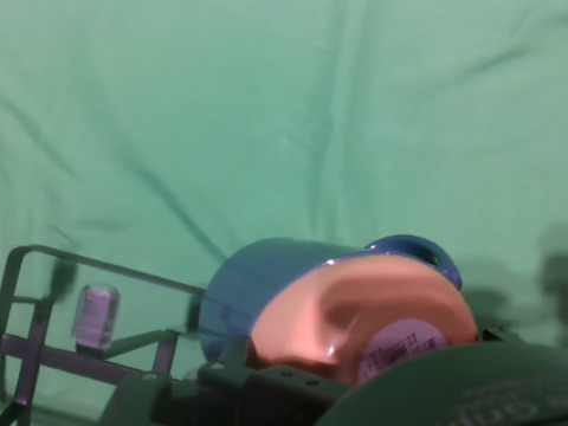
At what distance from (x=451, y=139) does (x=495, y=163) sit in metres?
0.028

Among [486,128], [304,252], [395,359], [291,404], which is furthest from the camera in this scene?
[486,128]

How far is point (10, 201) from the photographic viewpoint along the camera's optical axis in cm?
32.2

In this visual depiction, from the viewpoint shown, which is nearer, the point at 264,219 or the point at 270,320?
the point at 270,320

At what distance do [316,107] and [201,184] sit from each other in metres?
0.081

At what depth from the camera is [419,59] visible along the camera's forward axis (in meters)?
0.309

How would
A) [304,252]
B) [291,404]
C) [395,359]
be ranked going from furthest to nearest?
[304,252] > [395,359] > [291,404]

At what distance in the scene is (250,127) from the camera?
31.4 cm

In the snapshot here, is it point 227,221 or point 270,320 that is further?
point 227,221

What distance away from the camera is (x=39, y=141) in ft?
1.053

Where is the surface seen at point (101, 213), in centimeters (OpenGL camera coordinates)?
(-11.0, 0.0, -32.0)

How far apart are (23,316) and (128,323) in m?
0.064

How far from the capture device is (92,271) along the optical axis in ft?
1.048

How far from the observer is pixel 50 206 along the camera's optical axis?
0.321 m

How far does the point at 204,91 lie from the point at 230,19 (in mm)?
45

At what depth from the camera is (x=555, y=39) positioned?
305 millimetres

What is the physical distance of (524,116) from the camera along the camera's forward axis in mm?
307

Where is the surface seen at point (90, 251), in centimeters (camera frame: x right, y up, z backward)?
(-11.6, -2.3, -32.0)

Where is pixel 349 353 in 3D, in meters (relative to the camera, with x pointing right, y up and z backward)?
(0.022, -0.046, -0.177)

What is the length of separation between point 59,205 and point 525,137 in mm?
275

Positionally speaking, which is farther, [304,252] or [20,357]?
[20,357]

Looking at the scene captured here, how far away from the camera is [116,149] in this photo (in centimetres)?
31.9

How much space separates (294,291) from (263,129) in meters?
0.145
